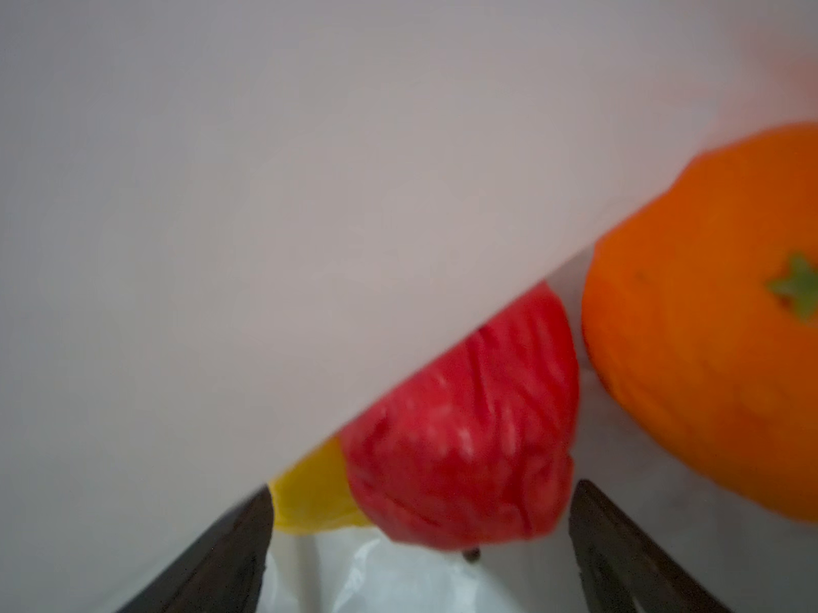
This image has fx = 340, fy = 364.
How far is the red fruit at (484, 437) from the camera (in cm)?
6.9
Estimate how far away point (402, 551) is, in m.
0.13
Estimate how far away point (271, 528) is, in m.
0.09
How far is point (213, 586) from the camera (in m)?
0.07
